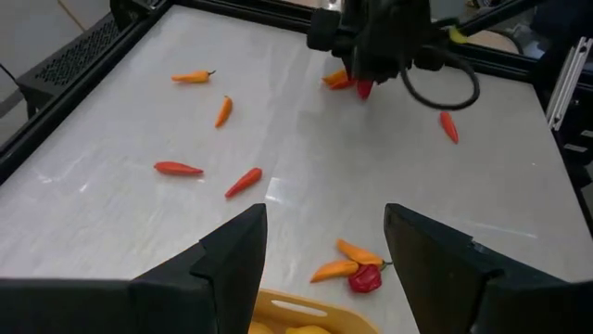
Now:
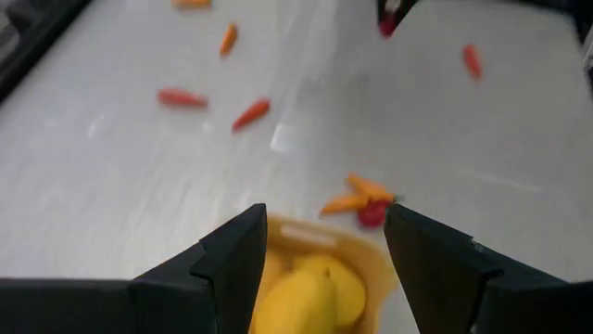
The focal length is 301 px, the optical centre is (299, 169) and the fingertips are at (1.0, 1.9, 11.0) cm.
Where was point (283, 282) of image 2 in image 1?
out of view
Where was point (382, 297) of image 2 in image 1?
out of view
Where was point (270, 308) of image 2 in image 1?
out of view
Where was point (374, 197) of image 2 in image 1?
[364, 263]
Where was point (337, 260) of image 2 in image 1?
[327, 330]
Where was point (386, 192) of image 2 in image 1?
[375, 257]
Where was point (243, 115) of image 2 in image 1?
[236, 184]
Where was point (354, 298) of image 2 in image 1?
out of view
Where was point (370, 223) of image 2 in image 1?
[360, 290]
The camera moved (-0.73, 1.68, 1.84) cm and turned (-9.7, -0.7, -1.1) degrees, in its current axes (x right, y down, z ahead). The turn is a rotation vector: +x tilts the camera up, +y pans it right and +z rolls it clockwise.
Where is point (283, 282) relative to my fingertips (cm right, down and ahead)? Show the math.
Match in image 1: out of view, so can't triangulate
Depth ≈ 21.5 cm
Right of the camera = (x - centre x) * depth / focal length = (283 - 299) * 21.5 / 301 = -1.1 cm
Down from the camera = (y - centre y) * depth / focal length = (282 - 169) * 21.5 / 301 = 8.1 cm
Offset = (right, down, depth) - fingertips = (-1.1, 8.1, 21.5) - (1.0, 1.9, 11.0) = (-2.1, 6.2, 10.5) cm
Between the fingers? no
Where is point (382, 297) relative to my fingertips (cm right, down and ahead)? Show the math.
Match in image 1: out of view, so can't triangulate
Depth ≈ 23.7 cm
Right of the camera = (x - centre x) * depth / focal length = (382 - 299) * 23.7 / 301 = 6.5 cm
Down from the camera = (y - centre y) * depth / focal length = (297 - 169) * 23.7 / 301 = 10.1 cm
Offset = (right, down, depth) - fingertips = (6.5, 10.1, 23.7) - (1.0, 1.9, 11.0) = (5.5, 8.2, 12.7) cm
Between the fingers? no
